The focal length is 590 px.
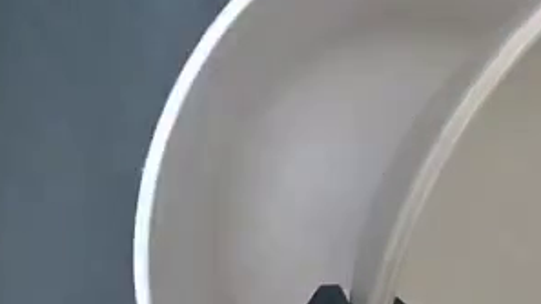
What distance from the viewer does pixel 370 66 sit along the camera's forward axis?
202 millimetres

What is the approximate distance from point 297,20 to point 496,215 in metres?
0.086

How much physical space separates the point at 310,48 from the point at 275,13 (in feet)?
0.082

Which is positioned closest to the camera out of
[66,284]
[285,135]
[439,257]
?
[439,257]

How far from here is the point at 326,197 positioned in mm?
210

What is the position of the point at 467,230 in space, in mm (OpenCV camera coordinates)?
(40, 16, 117)

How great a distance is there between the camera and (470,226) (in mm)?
117

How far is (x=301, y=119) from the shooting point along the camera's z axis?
20.4cm

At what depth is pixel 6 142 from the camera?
0.257 meters

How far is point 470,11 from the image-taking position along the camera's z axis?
192mm

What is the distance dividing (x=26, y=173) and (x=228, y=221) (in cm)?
10.7

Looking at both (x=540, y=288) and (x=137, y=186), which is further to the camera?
(x=137, y=186)

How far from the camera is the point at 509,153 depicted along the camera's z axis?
11.5 cm

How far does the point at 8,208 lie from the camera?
0.256 m

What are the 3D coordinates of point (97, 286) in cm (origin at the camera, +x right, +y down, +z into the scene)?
(-7.6, 6.0, 25.9)

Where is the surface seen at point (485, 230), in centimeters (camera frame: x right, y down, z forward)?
(4.4, 1.6, 11.8)

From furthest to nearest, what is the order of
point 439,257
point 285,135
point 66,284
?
point 66,284 > point 285,135 > point 439,257

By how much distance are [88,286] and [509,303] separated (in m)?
0.190

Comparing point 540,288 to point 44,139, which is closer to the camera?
point 540,288

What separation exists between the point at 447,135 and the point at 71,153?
20.8 centimetres

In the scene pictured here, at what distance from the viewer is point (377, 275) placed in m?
0.084

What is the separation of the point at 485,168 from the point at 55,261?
0.663ft
